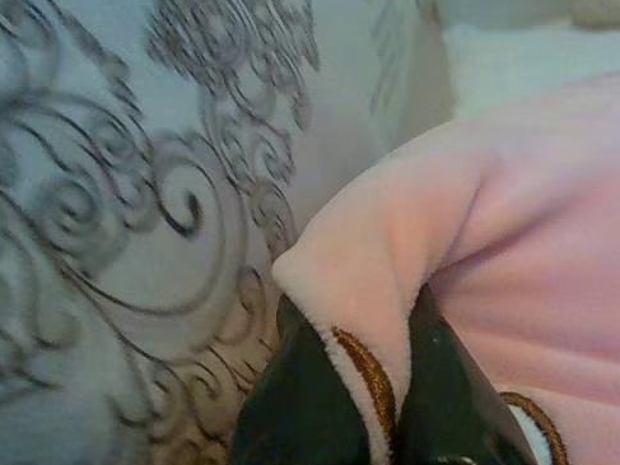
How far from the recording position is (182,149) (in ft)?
0.404

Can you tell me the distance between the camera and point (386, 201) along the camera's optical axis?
0.279 ft

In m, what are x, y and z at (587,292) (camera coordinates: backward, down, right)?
(-0.093, 0.011, 0.051)

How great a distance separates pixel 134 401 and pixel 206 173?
0.058m

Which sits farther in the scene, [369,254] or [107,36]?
[107,36]

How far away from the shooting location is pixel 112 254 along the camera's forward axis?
97mm

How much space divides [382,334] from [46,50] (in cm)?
8.5

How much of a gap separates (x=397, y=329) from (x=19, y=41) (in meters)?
0.087

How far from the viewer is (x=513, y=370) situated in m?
0.087

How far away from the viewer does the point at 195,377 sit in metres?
0.101

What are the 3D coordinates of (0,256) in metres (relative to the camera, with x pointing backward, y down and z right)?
(-0.080, 0.004, -0.047)

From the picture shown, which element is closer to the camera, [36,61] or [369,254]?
[369,254]

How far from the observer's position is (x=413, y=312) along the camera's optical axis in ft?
0.238

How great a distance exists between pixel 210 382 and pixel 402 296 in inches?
1.96

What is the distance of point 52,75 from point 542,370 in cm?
10.5

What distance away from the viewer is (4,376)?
0.077 meters

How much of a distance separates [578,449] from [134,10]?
0.130 metres

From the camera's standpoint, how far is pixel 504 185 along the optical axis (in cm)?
9.9

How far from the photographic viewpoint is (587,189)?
0.339 ft

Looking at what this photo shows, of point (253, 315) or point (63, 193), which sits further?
point (253, 315)

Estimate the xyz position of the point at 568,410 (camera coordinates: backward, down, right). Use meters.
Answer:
(-0.080, 0.028, 0.041)
